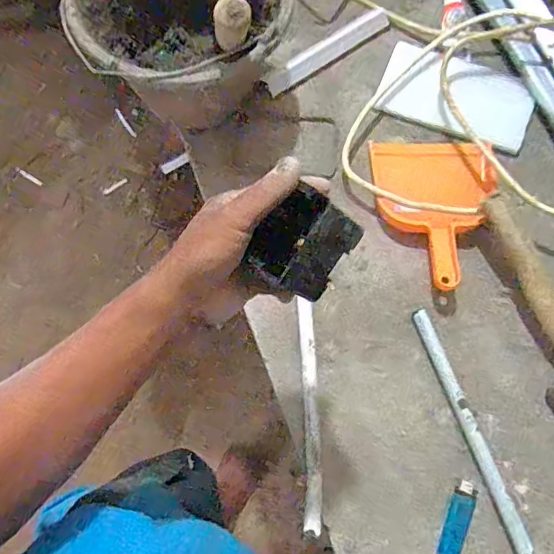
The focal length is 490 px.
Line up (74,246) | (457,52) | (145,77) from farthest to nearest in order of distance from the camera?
1. (74,246)
2. (457,52)
3. (145,77)

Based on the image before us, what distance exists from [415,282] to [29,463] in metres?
0.460

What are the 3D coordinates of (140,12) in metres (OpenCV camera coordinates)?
(-0.177, -0.345, 0.634)

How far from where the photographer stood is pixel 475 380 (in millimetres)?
579

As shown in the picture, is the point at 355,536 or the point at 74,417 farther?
the point at 355,536

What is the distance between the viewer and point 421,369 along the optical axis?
585mm

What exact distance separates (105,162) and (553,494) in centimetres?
132.3

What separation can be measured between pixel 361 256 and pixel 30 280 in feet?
3.525

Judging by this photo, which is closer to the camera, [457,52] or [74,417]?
[74,417]

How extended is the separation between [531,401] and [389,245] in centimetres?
24.3

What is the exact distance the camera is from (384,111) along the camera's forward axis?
67.7 centimetres

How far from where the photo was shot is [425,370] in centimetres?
58.4

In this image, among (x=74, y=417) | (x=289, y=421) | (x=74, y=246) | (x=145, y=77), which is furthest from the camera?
(x=74, y=246)

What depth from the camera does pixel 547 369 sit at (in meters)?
0.575

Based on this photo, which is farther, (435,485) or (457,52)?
(457,52)

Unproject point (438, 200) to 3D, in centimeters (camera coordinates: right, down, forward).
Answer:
(20.8, -9.9, 63.5)

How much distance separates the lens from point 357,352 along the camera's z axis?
0.590 meters

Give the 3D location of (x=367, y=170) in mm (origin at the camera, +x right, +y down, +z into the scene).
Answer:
(121, -143, 659)

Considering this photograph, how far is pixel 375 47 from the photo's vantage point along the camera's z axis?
0.709m

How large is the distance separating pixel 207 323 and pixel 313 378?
25.2 cm

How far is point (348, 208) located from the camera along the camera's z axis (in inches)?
25.33

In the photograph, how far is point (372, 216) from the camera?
25.16 inches
